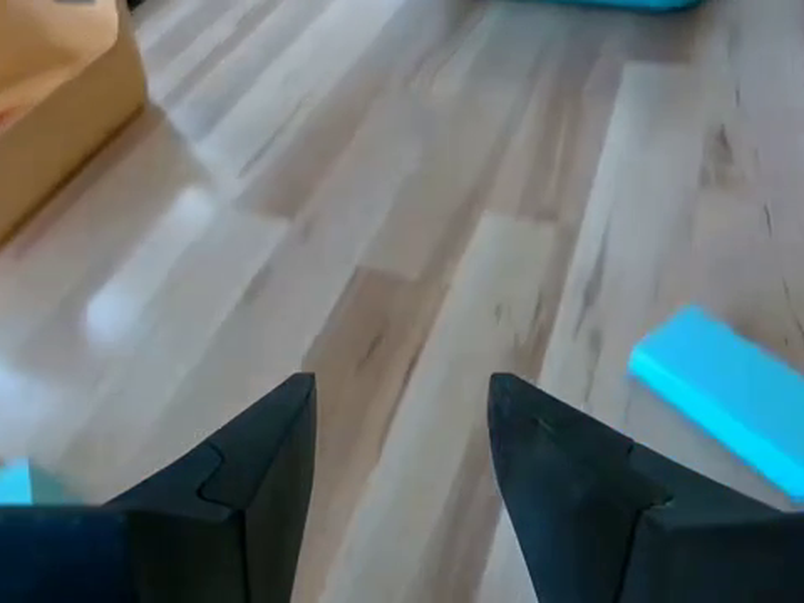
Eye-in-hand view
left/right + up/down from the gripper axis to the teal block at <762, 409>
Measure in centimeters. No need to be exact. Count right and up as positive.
[11, -3]

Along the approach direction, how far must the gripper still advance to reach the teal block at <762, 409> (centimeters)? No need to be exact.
5

